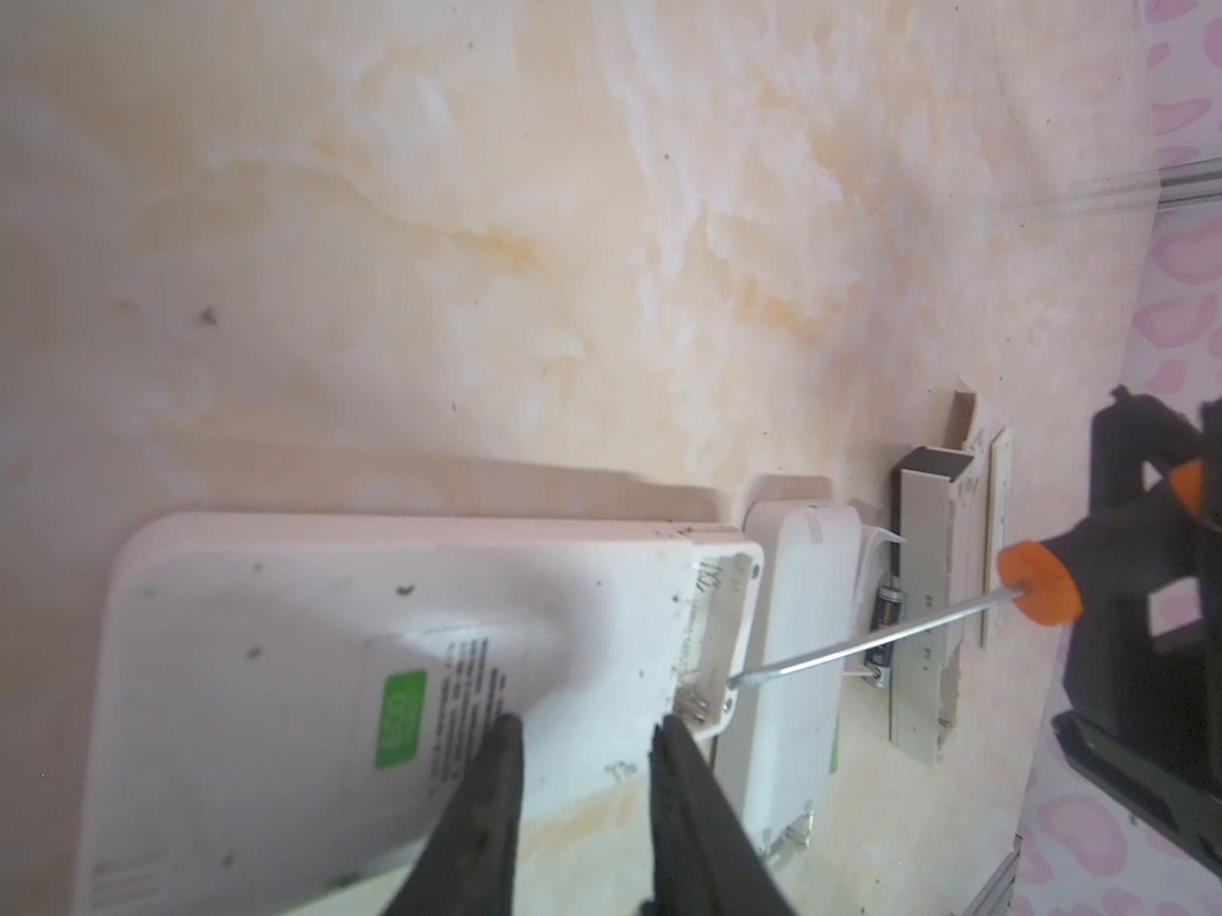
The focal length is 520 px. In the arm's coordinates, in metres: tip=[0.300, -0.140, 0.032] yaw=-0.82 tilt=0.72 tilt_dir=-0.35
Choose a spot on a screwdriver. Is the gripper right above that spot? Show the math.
Screwdriver: pixel (1129, 549)
Going straight down, the gripper lands at: (546, 718)
Offset right in the picture ≈ 0.119 m
Offset up in the picture ≈ 0.024 m
Picture right, in the arm's axes = (cos(yaw), sin(yaw)) = (cos(-0.82), sin(-0.82)) = (0.682, -0.731)
Picture up, in the arm's axes = (-sin(yaw), cos(yaw)) = (0.731, 0.682)
Move = offset right × picture right + offset up × picture up = 0.119 × (0.682, -0.731) + 0.024 × (0.731, 0.682) = (0.099, -0.071) m
Goal = tip + move = (0.300, -0.140) + (0.099, -0.071) = (0.399, -0.211) m
Length of the move = √(0.099² + (-0.071)²) = 0.122 m
Lined up (within 0.02 m)? 0.122 ≥ 0.02, so no
